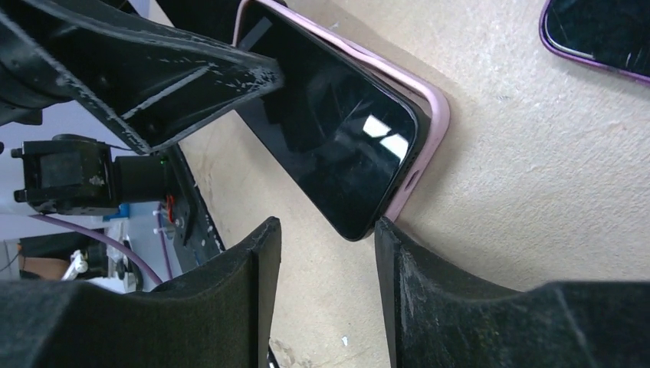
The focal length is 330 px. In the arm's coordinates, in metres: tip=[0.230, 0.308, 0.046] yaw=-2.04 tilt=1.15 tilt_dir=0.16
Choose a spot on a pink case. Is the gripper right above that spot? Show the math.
Pink case: pixel (355, 51)
Where the gripper would land: (356, 219)
Offset right in the image ≈ -0.004 m
Offset up in the image ≈ 0.082 m
Image right, in the arm's axes = (cos(yaw), sin(yaw)) = (cos(-2.04), sin(-2.04)) = (-0.452, -0.892)
Image up, in the arm's axes = (-sin(yaw), cos(yaw)) = (0.892, -0.452)
Move = offset right * image right + offset up * image up = -0.004 * (-0.452, -0.892) + 0.082 * (0.892, -0.452) = (0.075, -0.033) m
Goal = tip + move = (0.230, 0.308) + (0.075, -0.033) = (0.305, 0.275) m
Length of the move = sqrt(0.075^2 + (-0.033)^2) = 0.082 m
Lined up (within 0.02 m)? 0.082 >= 0.02, so no
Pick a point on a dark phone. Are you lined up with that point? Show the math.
Dark phone: pixel (342, 129)
Where the gripper would land: (356, 219)
Offset right in the image ≈ -0.007 m
Offset up in the image ≈ 0.043 m
Image right, in the arm's axes = (cos(yaw), sin(yaw)) = (cos(-2.04), sin(-2.04)) = (-0.452, -0.892)
Image up, in the arm's axes = (-sin(yaw), cos(yaw)) = (0.892, -0.452)
Move = offset right * image right + offset up * image up = -0.007 * (-0.452, -0.892) + 0.043 * (0.892, -0.452) = (0.042, -0.013) m
Goal = tip + move = (0.230, 0.308) + (0.042, -0.013) = (0.272, 0.295) m
Length of the move = sqrt(0.042^2 + (-0.013)^2) = 0.044 m
Lined up (within 0.02 m)? 0.044 >= 0.02, so no
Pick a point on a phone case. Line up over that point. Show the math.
Phone case: pixel (572, 57)
Where the gripper would land: (356, 219)
Offset right in the image ≈ 0.085 m
Offset up in the image ≈ 0.056 m
Image right, in the arm's axes = (cos(yaw), sin(yaw)) = (cos(-2.04), sin(-2.04)) = (-0.452, -0.892)
Image up, in the arm's axes = (-sin(yaw), cos(yaw)) = (0.892, -0.452)
Move = offset right * image right + offset up * image up = 0.085 * (-0.452, -0.892) + 0.056 * (0.892, -0.452) = (0.012, -0.101) m
Goal = tip + move = (0.230, 0.308) + (0.012, -0.101) = (0.242, 0.207) m
Length of the move = sqrt(0.012^2 + (-0.101)^2) = 0.102 m
Lined up before the move (within 0.02 m)? 0.102 >= 0.02, so no
